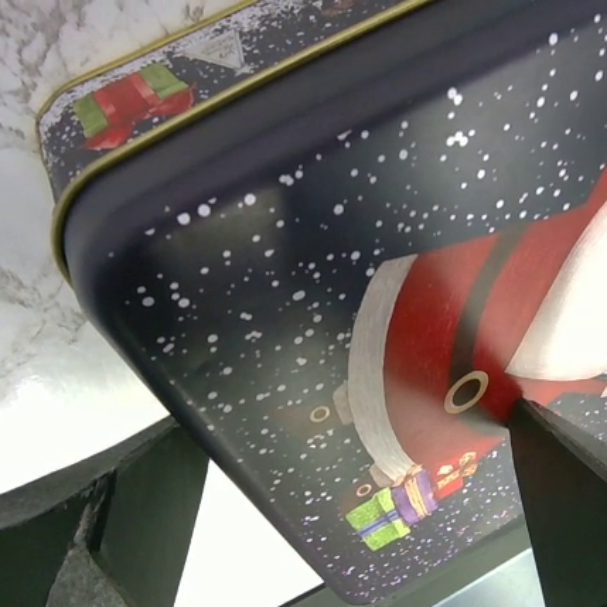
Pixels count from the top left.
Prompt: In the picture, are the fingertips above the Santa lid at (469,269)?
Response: no

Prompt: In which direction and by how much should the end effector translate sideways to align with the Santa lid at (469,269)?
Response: right 0.021 m

